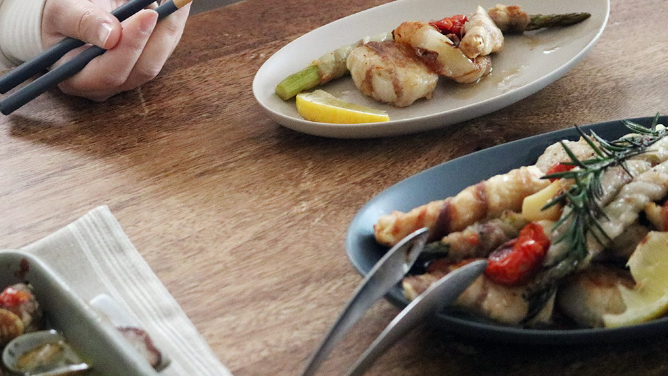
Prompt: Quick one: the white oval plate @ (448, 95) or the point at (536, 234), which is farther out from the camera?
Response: the white oval plate @ (448, 95)

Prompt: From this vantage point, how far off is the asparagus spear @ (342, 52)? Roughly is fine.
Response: 80 cm

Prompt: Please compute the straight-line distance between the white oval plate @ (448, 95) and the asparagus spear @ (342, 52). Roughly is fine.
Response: 8 cm

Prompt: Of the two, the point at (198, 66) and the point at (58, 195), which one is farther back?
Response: the point at (198, 66)

